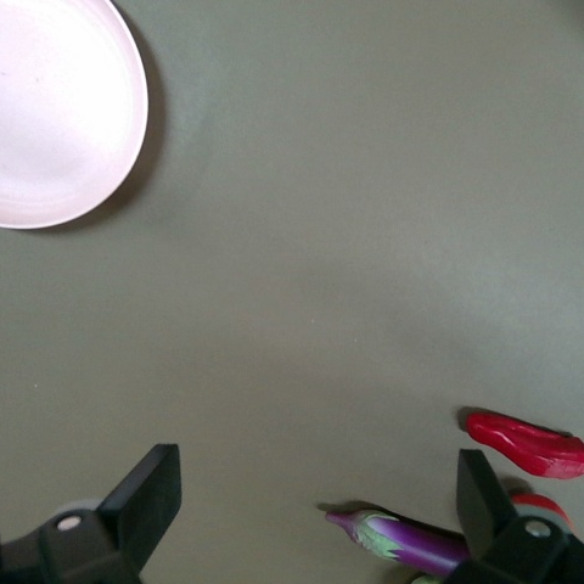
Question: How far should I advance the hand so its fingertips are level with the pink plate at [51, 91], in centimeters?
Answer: around 20.7 cm

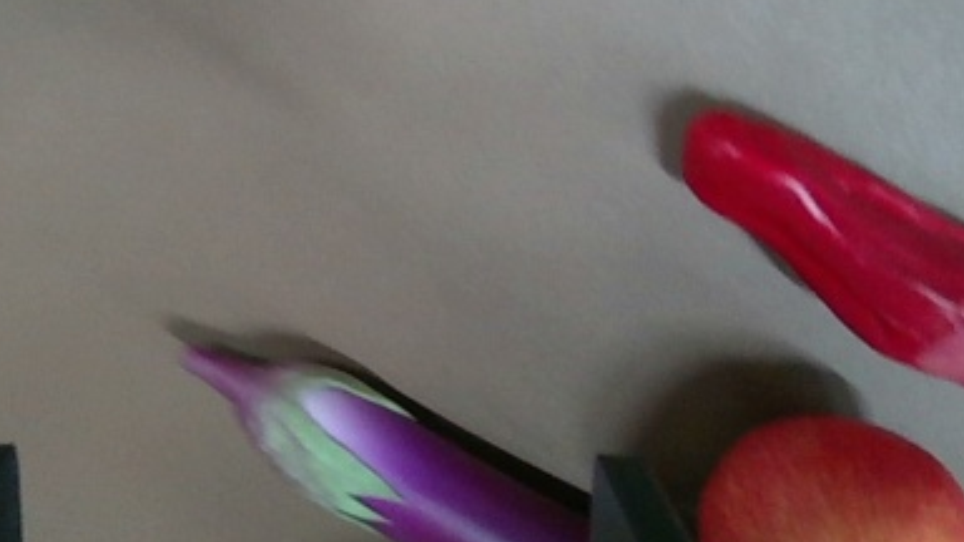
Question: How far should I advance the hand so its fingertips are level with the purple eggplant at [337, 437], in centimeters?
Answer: around 12.1 cm

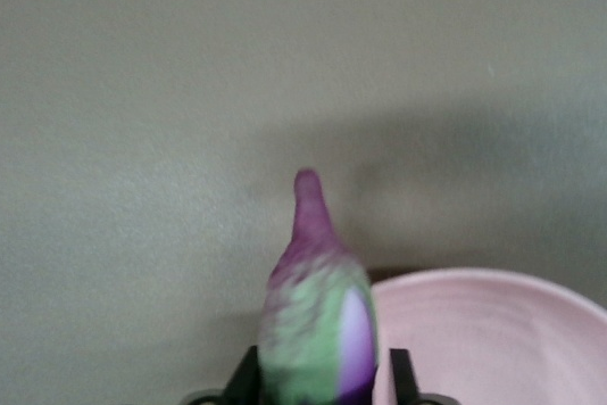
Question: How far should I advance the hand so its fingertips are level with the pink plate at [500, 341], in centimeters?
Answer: around 2.2 cm

